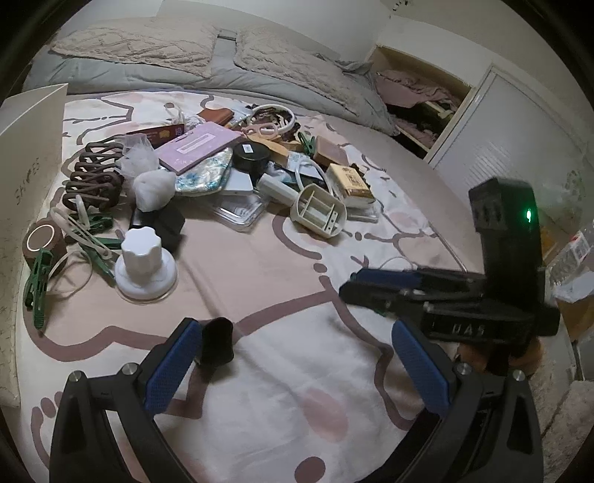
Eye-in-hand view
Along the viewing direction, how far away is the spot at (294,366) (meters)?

About 0.145 meters

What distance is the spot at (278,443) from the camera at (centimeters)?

About 10.6 centimeters

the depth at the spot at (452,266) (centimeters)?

About 35.2 centimeters

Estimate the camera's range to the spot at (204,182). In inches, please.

About 7.6 inches

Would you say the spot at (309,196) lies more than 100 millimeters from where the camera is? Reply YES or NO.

YES

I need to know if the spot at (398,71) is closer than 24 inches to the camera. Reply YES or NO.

NO

